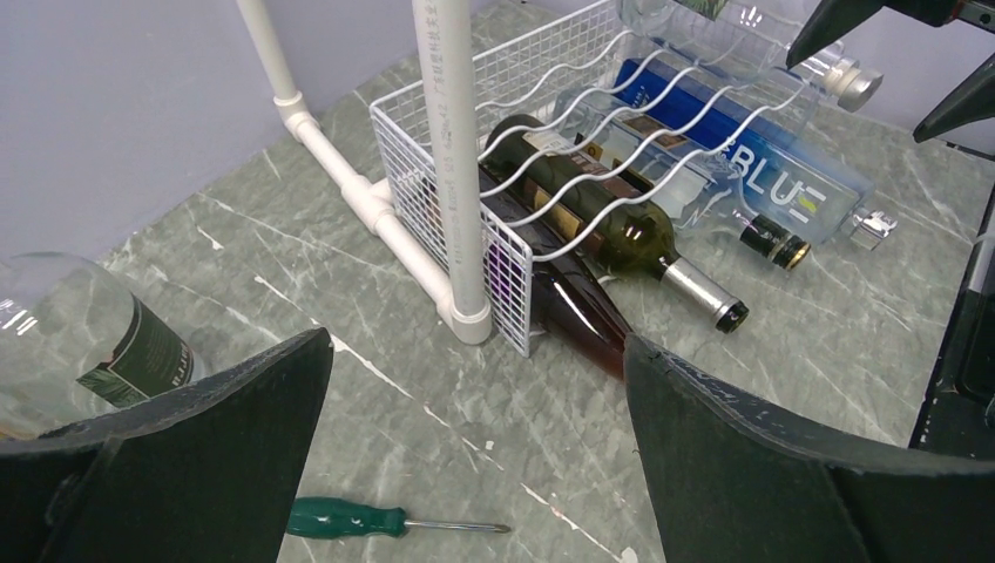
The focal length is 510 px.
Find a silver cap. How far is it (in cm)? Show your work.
Pixel: (875, 225)
Endpoints: (856, 212), (883, 238)
Apparent size = √((883 − 856)² + (238 − 212)²) = 37 px
Physical size ≈ 3.1 cm
Depth = focal length × physical size ÷ apparent size = 510 × 3.1 ÷ 37 = 42.7 cm
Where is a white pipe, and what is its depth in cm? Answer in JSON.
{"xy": [451, 26], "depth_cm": 22.0}
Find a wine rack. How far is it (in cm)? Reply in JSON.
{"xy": [564, 58], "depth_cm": 51.4}
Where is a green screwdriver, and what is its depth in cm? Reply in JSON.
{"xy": [326, 519], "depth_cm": 34.5}
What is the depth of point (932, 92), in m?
0.598
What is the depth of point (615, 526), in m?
0.357
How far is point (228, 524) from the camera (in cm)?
9.4
